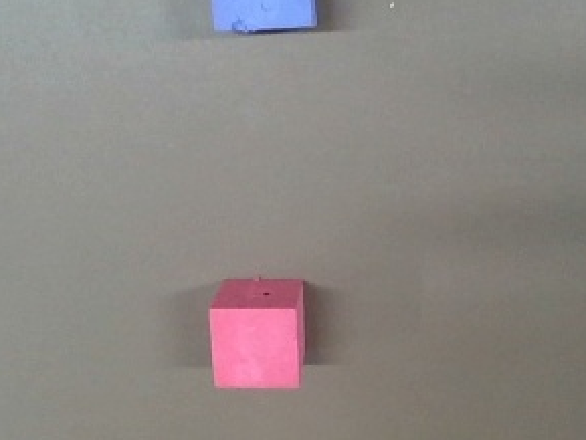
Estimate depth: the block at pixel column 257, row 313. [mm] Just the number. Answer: 530
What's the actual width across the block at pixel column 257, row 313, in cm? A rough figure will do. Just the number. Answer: 6
